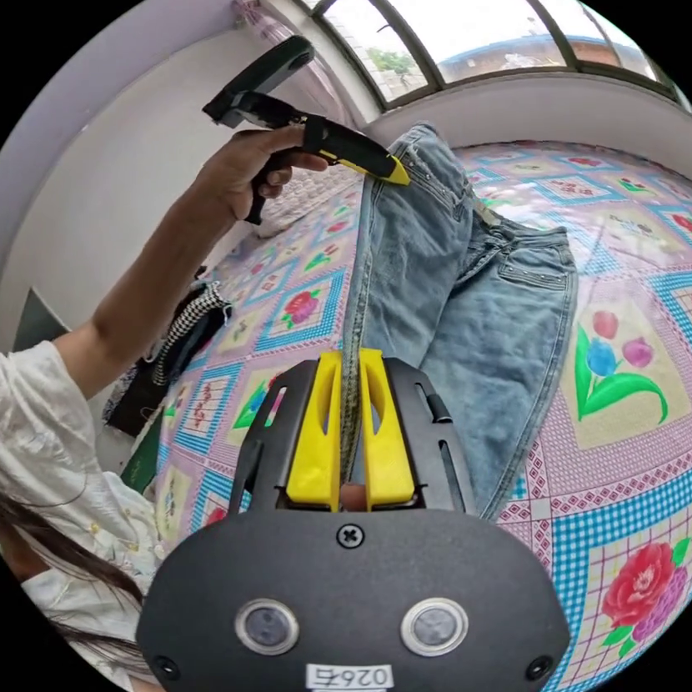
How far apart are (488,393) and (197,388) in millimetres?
686

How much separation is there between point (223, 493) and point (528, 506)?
0.391m

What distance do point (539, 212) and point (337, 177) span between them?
1399mm

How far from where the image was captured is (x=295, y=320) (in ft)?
1.649

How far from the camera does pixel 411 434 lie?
0.073m

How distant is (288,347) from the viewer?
0.451 m

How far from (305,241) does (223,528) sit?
39.39 inches

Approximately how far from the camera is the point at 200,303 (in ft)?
2.287

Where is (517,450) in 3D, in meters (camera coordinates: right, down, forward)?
(0.143, 0.086, 0.150)

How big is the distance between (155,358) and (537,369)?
3.283 feet

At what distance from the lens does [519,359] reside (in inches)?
7.53

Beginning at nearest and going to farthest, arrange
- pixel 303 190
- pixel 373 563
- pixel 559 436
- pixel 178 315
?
pixel 373 563
pixel 559 436
pixel 178 315
pixel 303 190

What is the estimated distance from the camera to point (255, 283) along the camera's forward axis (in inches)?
35.65

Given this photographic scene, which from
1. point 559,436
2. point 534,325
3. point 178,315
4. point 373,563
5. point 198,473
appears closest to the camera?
point 373,563

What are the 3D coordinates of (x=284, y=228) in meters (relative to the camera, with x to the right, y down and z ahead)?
(-0.399, -0.760, 1.378)

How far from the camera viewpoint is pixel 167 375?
72.8 centimetres

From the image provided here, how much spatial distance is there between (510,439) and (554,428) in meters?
0.045

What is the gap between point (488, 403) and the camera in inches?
7.35

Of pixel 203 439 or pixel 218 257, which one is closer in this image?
pixel 203 439

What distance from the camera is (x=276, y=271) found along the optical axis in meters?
0.853

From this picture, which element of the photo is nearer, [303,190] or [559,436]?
[559,436]

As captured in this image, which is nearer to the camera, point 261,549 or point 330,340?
point 261,549

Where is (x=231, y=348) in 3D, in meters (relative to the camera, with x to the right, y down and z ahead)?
(-0.317, 0.006, 0.603)
